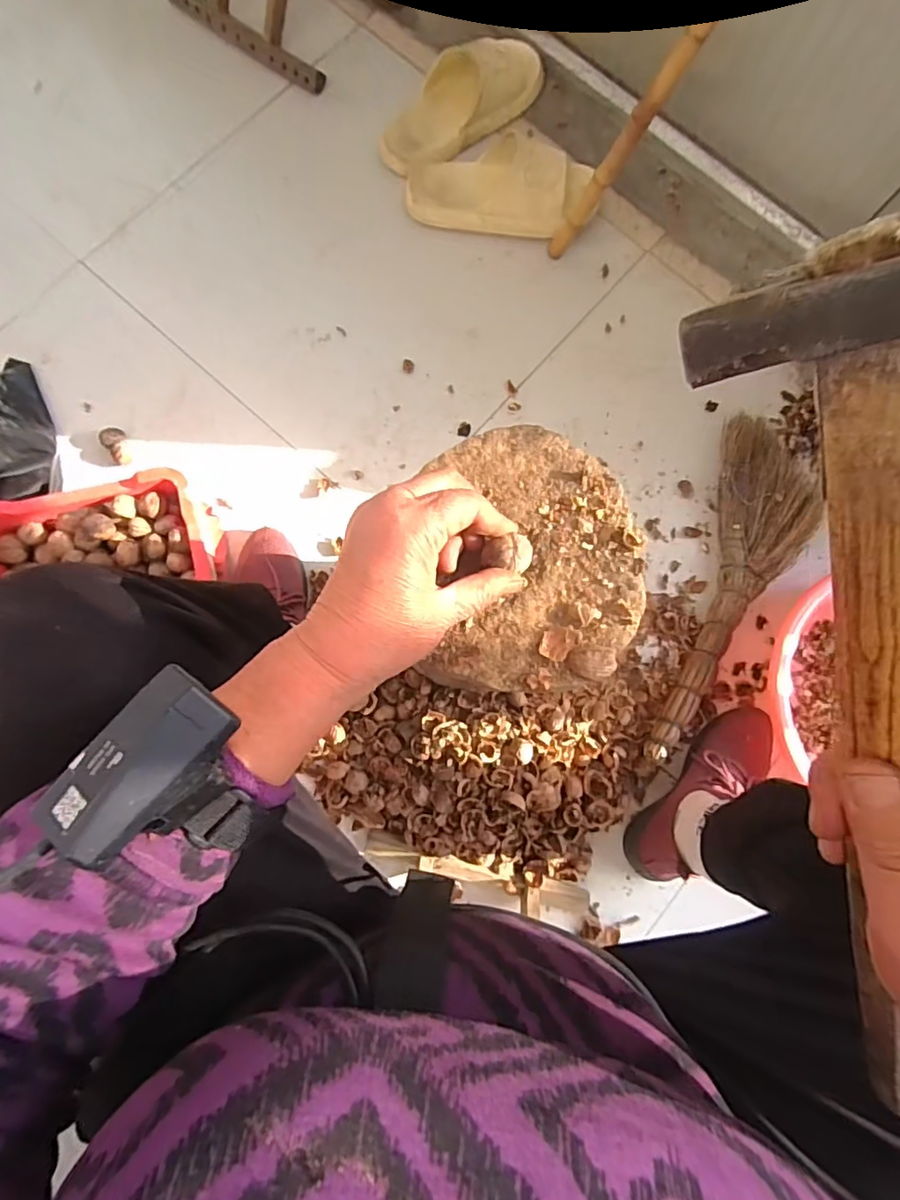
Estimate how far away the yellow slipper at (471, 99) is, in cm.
84.0
